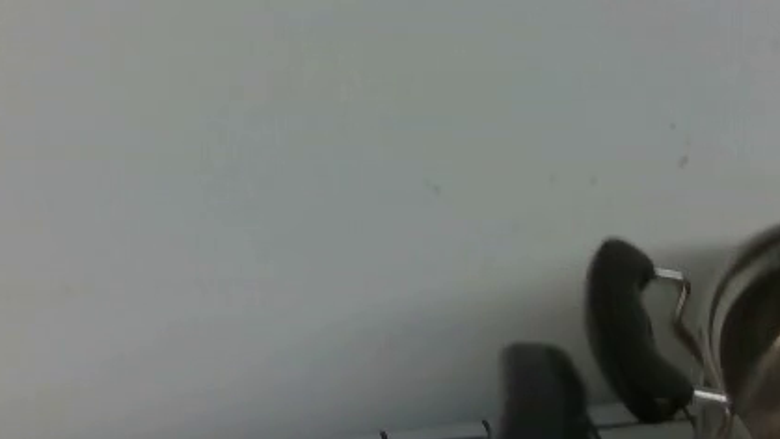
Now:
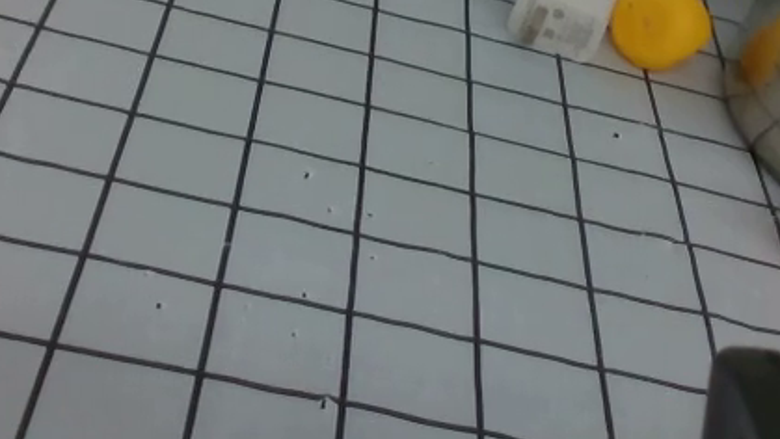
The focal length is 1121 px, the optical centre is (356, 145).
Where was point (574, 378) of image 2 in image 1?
out of view
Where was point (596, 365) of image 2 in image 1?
out of view
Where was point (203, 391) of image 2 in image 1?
out of view
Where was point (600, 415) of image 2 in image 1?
out of view
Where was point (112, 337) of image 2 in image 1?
out of view
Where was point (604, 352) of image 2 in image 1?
out of view
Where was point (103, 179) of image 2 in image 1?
out of view
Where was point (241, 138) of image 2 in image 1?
out of view
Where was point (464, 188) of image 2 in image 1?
out of view
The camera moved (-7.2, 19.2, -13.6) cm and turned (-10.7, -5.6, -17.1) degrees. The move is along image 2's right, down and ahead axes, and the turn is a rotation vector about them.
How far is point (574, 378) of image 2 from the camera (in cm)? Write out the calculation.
Same point in image 1: out of view, so can't triangulate
Depth by eye ≈ 43.5 cm
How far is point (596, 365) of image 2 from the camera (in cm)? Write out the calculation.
Same point in image 1: out of view, so can't triangulate
Depth by eye ≈ 44.4 cm
